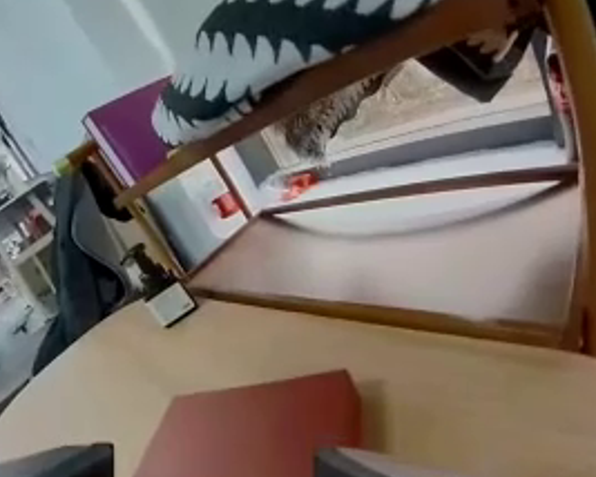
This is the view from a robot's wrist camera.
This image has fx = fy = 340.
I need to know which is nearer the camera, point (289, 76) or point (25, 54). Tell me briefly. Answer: Between point (25, 54) and point (289, 76), the nearer to the camera turns out to be point (289, 76).
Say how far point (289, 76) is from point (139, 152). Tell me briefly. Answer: The Euclidean distance from point (289, 76) to point (139, 152) measures 42.0 cm.
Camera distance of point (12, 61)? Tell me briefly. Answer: Point (12, 61) appears at a camera distance of 135.1 cm.
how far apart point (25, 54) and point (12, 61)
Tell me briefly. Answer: The direct distance between point (25, 54) and point (12, 61) works out to 33.0 cm.
